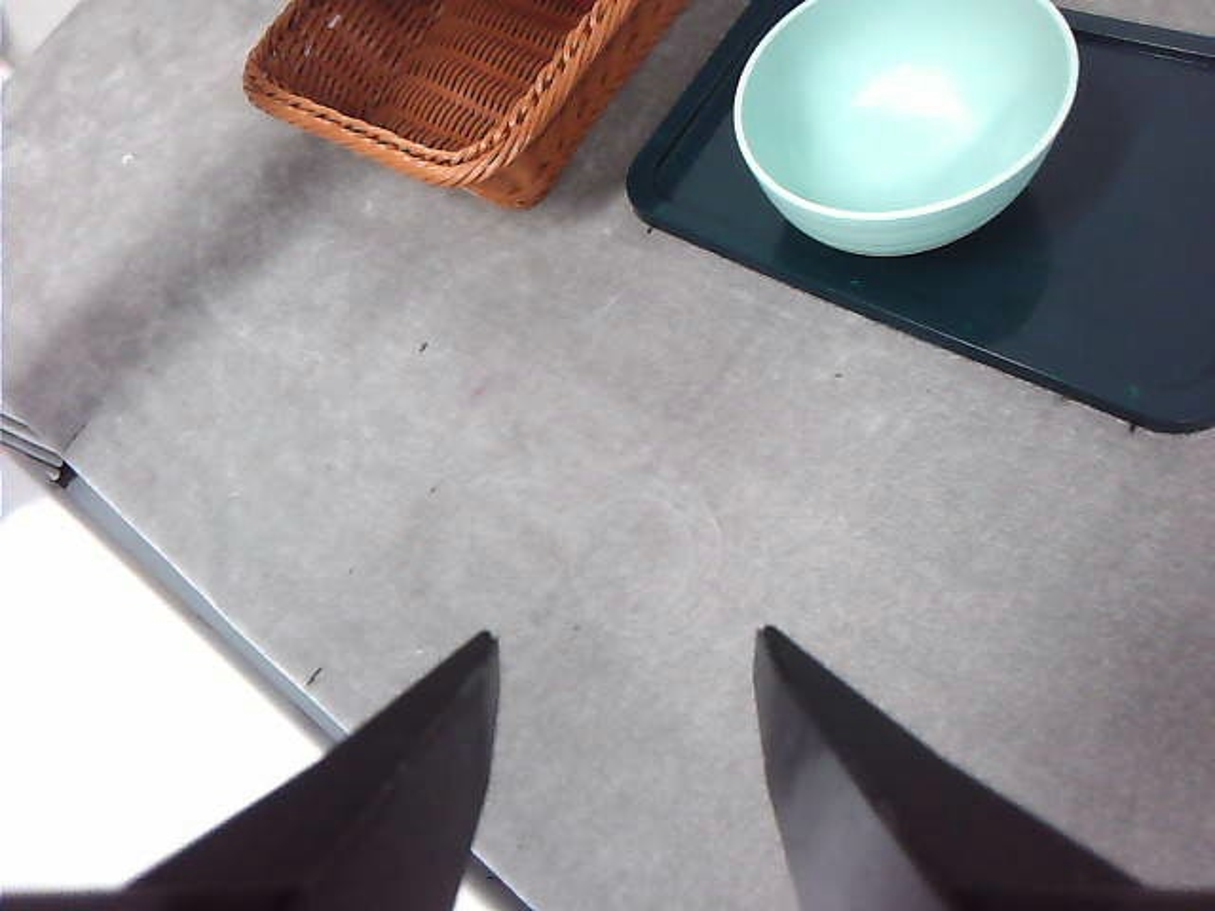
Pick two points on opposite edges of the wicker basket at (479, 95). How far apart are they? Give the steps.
Actual size: about 17.5 cm
Edges: (255, 103), (606, 103)
Size in pixels = 606 - 255 = 351 px
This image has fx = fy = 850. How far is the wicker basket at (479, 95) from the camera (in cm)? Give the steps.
Depth = focal length * actual size / size in pixels = 850 * 17.5 / 351 = 42.4 cm
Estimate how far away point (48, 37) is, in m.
0.657
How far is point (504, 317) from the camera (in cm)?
40.6
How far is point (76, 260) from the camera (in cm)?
52.8
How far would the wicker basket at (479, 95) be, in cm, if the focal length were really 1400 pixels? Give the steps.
Depth = focal length * actual size / size in pixels = 1400 * 17.5 / 351 = 69.8 cm
